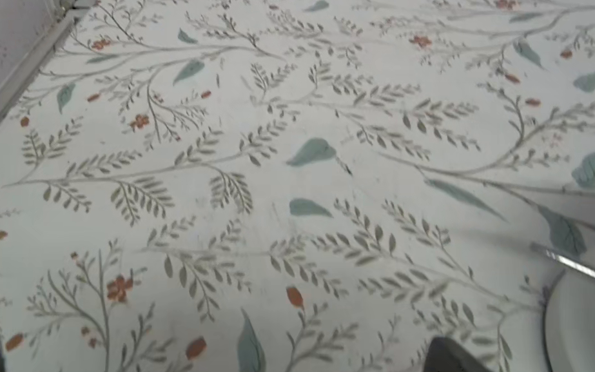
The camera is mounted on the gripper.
Comparing how far pixel <165, 187> and pixel <131, 88> are from the camera, the nearer is pixel <165, 187>.
Comparing how far pixel <65, 256> and pixel <185, 132> are from the camera, the nearer is pixel <65, 256>.
The distance from pixel <65, 256> to pixel <131, 88> is 12.9cm.
The z-distance from the camera to pixel <275, 337> is 20.1cm.
